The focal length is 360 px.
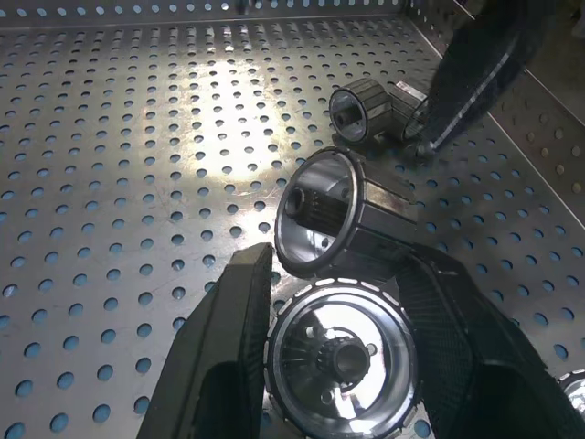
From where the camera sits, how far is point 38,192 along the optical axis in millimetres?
188

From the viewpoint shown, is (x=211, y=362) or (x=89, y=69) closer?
(x=211, y=362)

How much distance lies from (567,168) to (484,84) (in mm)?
165

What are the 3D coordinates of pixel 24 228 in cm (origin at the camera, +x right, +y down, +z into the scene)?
(-13.5, 0.3, 17.3)

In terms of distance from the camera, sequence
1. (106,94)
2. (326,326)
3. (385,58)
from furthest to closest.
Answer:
(385,58)
(106,94)
(326,326)

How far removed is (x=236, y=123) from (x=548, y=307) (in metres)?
0.205

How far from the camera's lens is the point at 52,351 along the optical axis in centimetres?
14.1

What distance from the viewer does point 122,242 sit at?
6.81 inches

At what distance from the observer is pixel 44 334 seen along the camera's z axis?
144 mm

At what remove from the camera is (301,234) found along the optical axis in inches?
4.08

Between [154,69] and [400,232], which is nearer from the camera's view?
[400,232]

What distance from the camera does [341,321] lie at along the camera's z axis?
0.087 metres

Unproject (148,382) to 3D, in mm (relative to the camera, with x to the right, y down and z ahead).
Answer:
(-58, 63, 137)

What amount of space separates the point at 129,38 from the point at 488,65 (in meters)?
0.291

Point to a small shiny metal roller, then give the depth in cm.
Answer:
[340, 360], 7.7 cm

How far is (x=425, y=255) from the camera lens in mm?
93

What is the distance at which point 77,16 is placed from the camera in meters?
0.286

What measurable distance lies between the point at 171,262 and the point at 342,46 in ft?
0.790
